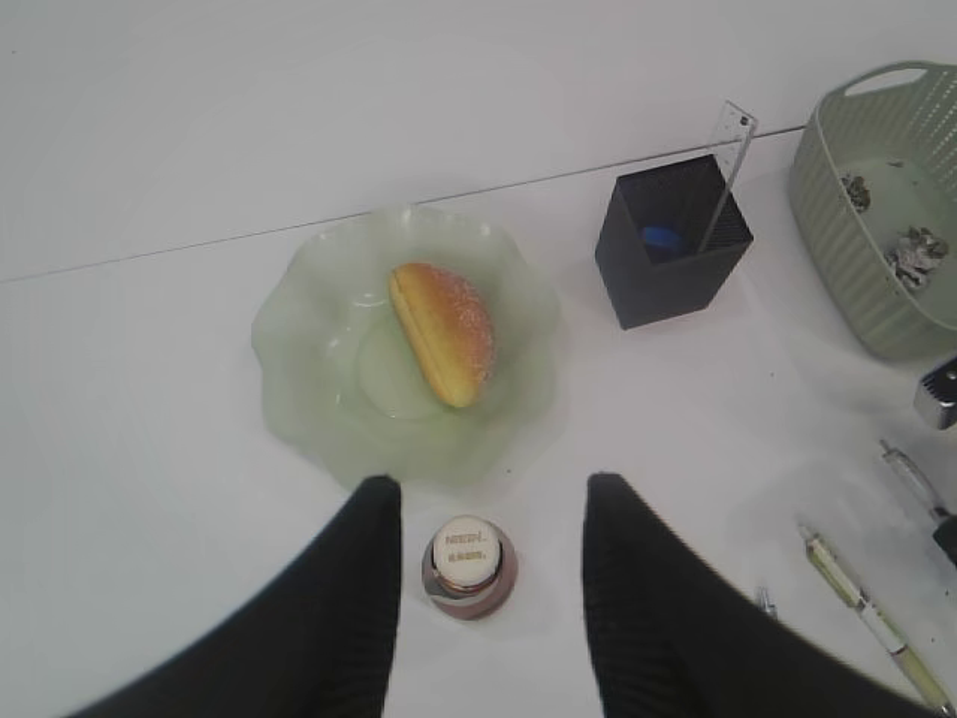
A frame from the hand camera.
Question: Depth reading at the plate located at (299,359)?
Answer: Roughly 52.9 centimeters from the viewpoint.

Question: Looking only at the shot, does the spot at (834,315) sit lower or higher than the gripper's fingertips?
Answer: In the shot, the spot at (834,315) appears higher than the gripper's fingertips.

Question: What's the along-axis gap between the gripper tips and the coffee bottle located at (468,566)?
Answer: Close to 18.6 centimeters.

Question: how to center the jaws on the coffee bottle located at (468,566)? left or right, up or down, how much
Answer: The move is 0.9 centimeters to the left and 15.5 centimeters down.

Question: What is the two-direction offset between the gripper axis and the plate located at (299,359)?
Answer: Aligning the claw with the plate located at (299,359) in the tool frame takes 13.5 centimeters to the left and 13.4 centimeters down.

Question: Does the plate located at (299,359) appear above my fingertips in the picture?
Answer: Yes.

